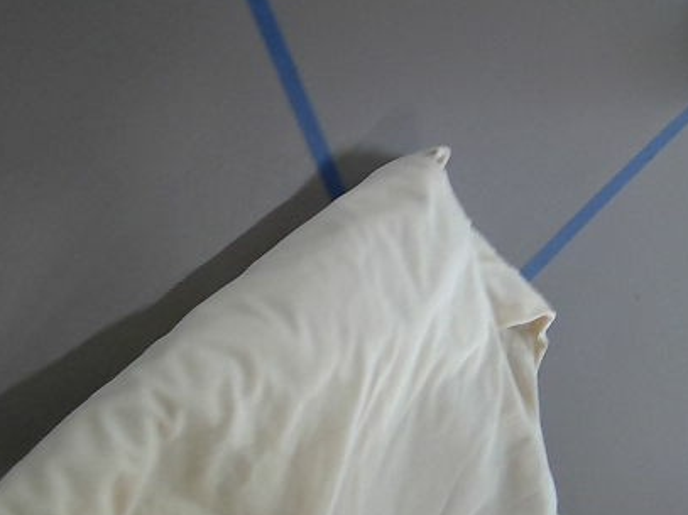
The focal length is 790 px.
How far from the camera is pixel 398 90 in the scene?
1.211 feet

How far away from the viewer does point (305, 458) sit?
31.6 cm

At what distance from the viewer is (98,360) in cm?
27.2

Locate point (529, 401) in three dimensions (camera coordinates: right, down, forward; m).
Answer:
(0.099, 0.077, 0.426)

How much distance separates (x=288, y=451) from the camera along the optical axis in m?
0.310

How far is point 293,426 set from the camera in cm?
31.1

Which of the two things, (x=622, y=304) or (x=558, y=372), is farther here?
(x=622, y=304)

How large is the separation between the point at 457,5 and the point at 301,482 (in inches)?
9.50

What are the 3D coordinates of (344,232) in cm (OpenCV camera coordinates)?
(0.0, -1.1, 34.6)

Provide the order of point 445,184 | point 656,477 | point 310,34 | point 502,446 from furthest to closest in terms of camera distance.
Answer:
point 656,477
point 502,446
point 445,184
point 310,34

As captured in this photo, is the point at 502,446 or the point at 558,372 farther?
the point at 558,372

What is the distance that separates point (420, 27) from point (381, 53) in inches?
1.17

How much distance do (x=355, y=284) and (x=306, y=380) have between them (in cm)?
5.1

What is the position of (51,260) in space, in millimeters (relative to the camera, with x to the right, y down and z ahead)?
(-99, 1, 262)

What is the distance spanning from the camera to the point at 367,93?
0.358 meters

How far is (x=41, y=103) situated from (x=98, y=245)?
5.1cm

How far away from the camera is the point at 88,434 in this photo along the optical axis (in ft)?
0.821

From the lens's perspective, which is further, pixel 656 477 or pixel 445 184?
pixel 656 477

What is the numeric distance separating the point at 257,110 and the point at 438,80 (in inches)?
4.30

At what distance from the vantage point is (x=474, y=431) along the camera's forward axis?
39.8 cm

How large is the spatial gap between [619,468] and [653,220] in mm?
159

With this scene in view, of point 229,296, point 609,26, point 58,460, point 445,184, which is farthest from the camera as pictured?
point 609,26

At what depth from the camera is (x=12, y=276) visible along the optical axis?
0.831ft
